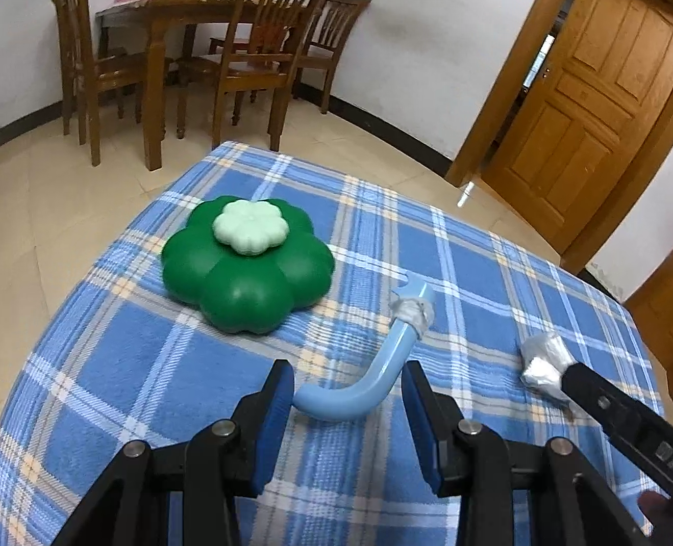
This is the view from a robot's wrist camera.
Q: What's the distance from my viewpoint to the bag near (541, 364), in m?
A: The bag near (541, 364) sits about 0.162 m away.
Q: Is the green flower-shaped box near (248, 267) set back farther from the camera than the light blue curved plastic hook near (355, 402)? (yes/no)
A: Yes.
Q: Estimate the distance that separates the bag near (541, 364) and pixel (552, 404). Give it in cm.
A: Straight line: 3.8 cm.
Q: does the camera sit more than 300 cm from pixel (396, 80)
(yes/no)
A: No.
